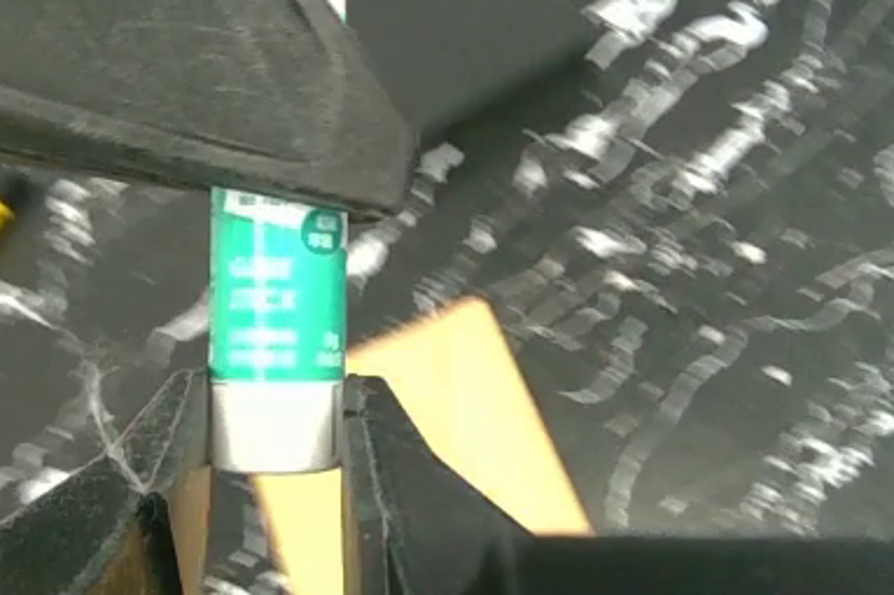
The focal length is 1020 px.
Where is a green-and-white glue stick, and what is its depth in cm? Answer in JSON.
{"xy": [276, 236], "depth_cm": 13.7}
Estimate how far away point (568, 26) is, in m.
0.416
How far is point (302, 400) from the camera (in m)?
0.136
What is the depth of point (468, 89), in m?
0.418
